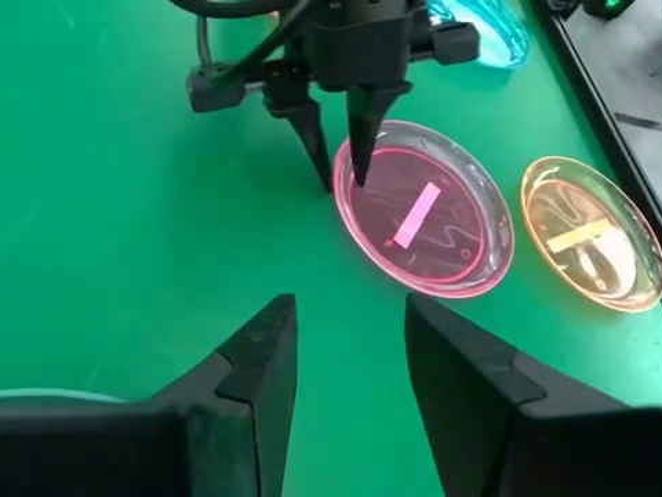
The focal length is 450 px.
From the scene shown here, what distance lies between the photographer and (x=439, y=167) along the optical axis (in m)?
0.396

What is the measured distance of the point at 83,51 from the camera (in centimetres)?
31.4

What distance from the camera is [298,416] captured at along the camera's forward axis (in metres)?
0.254

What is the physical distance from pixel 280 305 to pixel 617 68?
3750 millimetres

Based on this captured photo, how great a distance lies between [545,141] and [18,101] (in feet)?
1.585

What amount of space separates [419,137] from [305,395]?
10.02 inches

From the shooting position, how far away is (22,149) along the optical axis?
0.858 ft

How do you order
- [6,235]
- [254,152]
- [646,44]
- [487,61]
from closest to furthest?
[6,235] → [254,152] → [487,61] → [646,44]

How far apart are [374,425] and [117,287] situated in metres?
0.171

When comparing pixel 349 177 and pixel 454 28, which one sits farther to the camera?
pixel 349 177

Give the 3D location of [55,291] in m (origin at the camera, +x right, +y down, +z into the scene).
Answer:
(-0.150, 0.024, 0.232)

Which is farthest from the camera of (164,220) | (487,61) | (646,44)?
(646,44)

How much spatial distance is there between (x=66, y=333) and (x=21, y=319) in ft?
0.077

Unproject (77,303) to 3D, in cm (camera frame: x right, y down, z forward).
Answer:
(-13.8, 3.0, 23.4)

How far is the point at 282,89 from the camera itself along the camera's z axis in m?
0.277

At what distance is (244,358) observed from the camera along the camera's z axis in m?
0.071

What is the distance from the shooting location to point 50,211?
251mm

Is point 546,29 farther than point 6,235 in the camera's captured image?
Yes

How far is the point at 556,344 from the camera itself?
1.172 feet

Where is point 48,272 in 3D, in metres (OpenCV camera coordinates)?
(-0.156, 0.013, 0.236)

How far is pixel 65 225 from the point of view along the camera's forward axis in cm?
25.0

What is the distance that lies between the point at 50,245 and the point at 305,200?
16.7cm

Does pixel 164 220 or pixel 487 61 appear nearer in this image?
pixel 164 220
